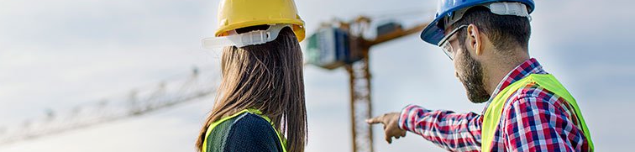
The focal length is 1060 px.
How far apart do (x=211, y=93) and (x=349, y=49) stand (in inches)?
393

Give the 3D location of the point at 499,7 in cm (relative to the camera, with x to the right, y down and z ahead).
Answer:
(56, -21, 334)

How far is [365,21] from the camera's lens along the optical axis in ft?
144

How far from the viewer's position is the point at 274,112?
316cm

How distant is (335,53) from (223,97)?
38145 mm

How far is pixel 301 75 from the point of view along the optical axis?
10.9 ft

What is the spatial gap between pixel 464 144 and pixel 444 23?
0.59 metres

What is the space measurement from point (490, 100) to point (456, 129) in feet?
2.50

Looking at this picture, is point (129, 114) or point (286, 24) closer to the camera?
point (286, 24)

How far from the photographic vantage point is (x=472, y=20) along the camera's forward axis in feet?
11.1

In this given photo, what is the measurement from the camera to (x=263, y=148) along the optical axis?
2.99 metres

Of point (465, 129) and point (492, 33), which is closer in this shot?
point (492, 33)

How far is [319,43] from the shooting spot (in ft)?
134

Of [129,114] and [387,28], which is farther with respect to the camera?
[129,114]

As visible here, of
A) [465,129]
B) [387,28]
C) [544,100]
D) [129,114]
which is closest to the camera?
[544,100]

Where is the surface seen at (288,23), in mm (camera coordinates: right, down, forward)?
(-93, -171, 3422)

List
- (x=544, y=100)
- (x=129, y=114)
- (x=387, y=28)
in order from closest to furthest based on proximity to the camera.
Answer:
1. (x=544, y=100)
2. (x=387, y=28)
3. (x=129, y=114)

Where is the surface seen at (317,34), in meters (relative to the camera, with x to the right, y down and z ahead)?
(-0.02, -1.63, 41.38)

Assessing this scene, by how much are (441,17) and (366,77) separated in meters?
39.2

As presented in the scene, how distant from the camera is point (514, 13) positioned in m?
3.34

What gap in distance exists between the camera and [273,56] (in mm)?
3281

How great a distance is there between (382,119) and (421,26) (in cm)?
3915

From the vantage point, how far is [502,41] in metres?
3.31
